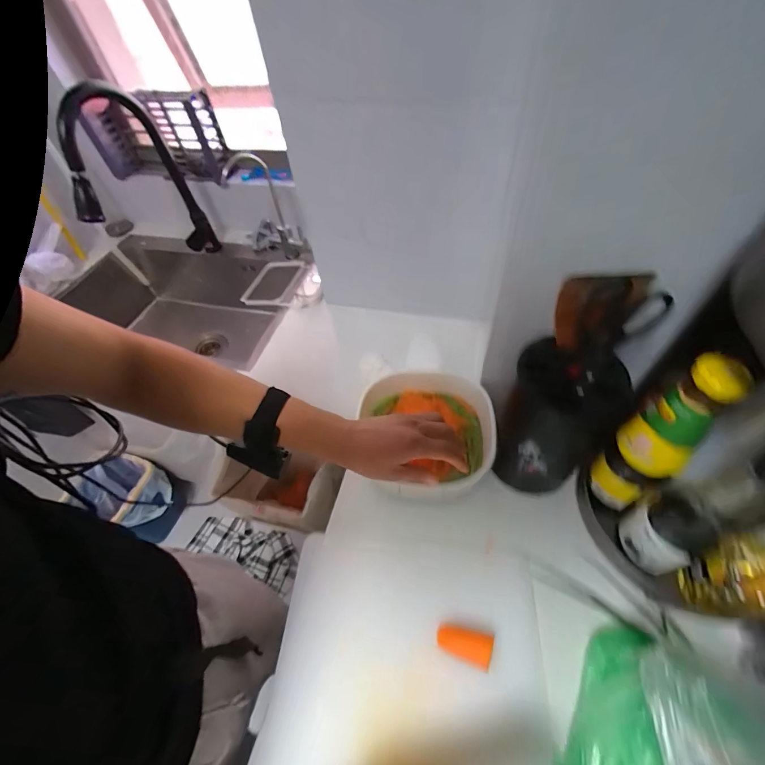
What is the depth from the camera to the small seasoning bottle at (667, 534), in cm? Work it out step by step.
Edges: (629, 561), (696, 509)
Real span parallel to the image plane ≈ 9.5 cm
Span in the image = √((696 - 629)² + (561 - 509)²) = 85 px
Focal length ≈ 360 px
Depth = focal length · real span / span in the image = 360 · 9.5 / 85 = 40.2 cm
